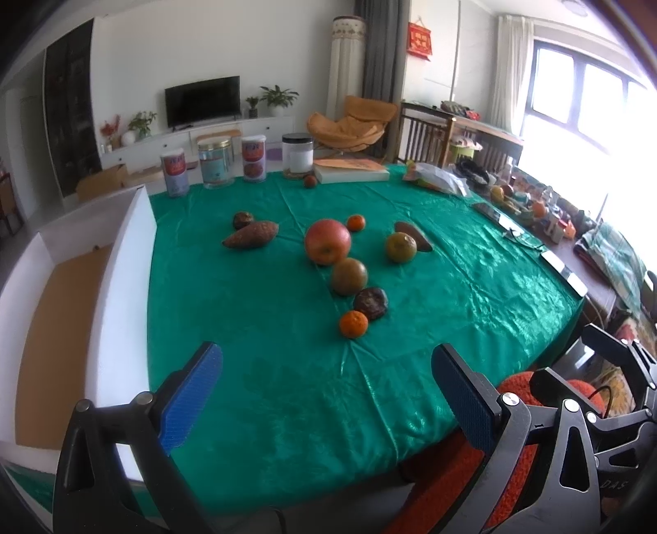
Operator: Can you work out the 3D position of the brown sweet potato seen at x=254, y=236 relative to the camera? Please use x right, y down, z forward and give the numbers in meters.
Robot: -0.111, -0.054, 0.385
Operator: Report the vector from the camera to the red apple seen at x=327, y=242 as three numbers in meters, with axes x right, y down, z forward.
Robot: 0.003, -0.039, 0.346
